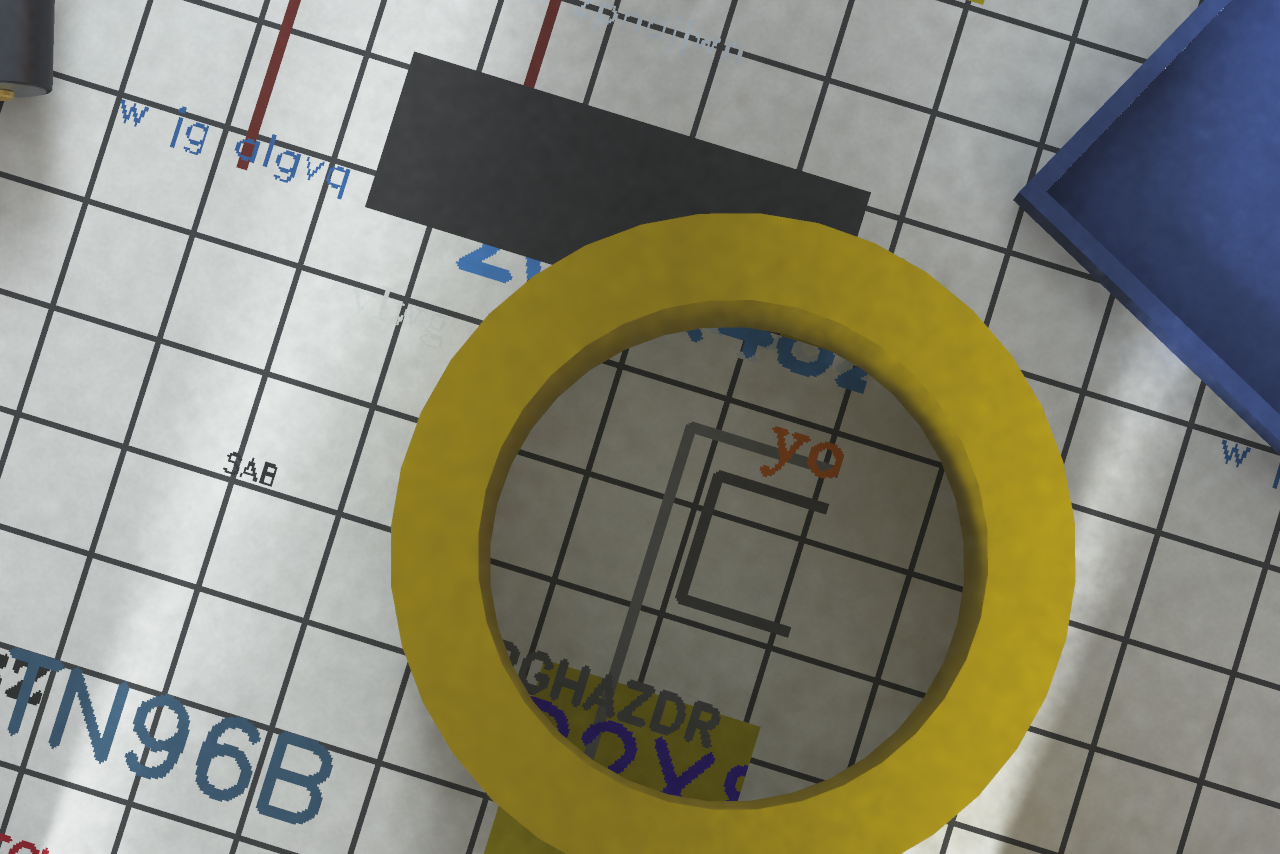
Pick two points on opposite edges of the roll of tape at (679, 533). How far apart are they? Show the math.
True span ≈ 10.2 cm
Edges: (391, 533), (1074, 533)
Apparent span = 1074 - 391 = 683 px
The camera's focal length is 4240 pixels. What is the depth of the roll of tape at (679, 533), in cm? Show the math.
Distance from the camera = focal length · true span / apparent span = 4240 · 10.2 / 683 = 63.3 cm
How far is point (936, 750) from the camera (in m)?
0.628
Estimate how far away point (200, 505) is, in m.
0.679
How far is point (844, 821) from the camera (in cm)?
62.7
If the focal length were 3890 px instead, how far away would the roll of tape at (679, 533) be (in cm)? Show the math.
Distance from the camera = focal length · true span / apparent span = 3890 · 10.2 / 683 = 58.1 cm
